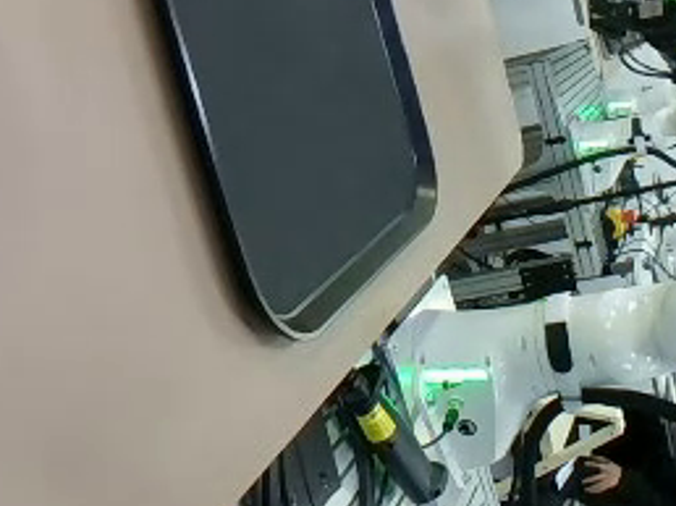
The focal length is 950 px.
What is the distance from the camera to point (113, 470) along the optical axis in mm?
381

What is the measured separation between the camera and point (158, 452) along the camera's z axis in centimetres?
41.0

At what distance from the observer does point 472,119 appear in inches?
41.44

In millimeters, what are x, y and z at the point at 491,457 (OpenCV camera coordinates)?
(166, 226, 1020)

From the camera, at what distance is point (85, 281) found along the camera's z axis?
1.271 feet

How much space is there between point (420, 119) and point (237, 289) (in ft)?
1.19

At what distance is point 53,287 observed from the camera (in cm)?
36.9

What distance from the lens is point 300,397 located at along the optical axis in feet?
1.78

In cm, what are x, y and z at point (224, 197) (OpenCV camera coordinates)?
(-5.9, -2.8, 48.8)

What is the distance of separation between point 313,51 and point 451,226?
284 millimetres

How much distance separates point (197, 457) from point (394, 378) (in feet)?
1.57

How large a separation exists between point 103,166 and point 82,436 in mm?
119

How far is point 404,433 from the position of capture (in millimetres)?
916

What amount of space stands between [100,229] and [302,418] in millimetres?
191

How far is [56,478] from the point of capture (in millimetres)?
346

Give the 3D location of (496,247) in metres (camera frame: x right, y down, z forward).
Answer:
(0.357, -0.011, 2.132)

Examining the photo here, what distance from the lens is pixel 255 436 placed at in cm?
48.8
